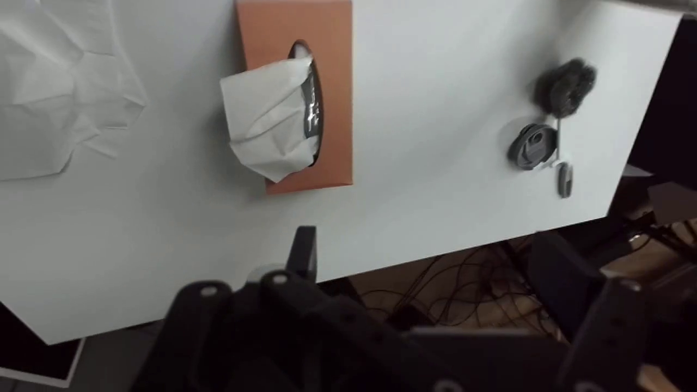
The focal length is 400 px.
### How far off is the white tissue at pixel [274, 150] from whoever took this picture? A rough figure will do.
Close to 18 inches.

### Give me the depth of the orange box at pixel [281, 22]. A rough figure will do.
About 16 inches.

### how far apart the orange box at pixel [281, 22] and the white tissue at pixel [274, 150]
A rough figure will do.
That's roughly 5 inches.

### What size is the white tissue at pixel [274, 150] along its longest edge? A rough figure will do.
Roughly 5 inches at its longest.

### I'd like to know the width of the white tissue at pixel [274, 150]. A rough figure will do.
About 3 inches across.

